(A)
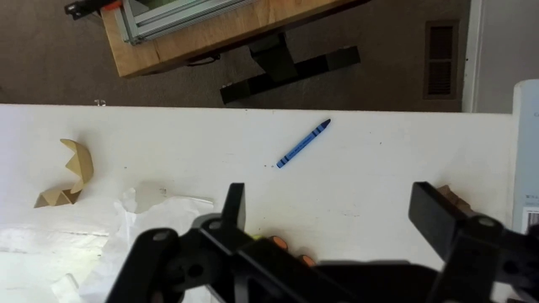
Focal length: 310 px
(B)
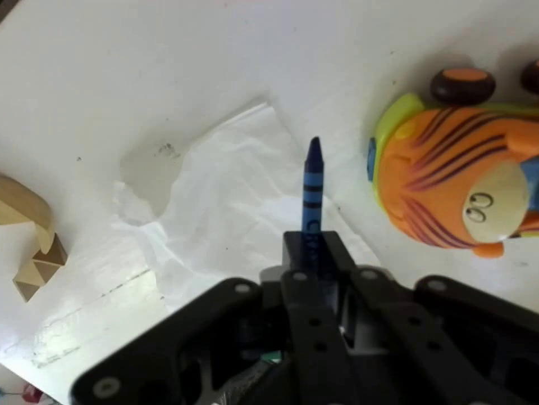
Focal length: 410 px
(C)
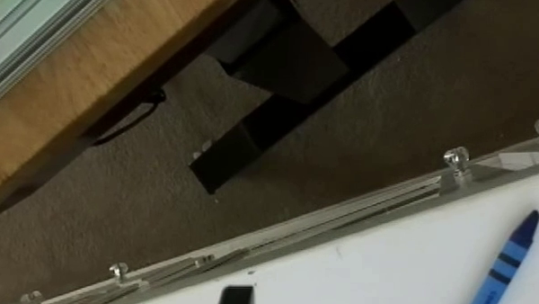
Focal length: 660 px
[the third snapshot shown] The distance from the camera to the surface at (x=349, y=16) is 121.1 centimetres.
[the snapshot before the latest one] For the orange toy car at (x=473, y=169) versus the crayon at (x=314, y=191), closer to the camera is the crayon.
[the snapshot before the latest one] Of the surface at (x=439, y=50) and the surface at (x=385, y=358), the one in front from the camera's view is the surface at (x=385, y=358).
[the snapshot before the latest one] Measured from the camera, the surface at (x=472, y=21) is 21.2 centimetres away.
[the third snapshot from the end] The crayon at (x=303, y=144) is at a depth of 38.1 centimetres.
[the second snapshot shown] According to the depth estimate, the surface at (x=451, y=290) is 12.1 centimetres from the camera.
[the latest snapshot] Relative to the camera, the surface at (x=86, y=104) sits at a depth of 50.4 centimetres.
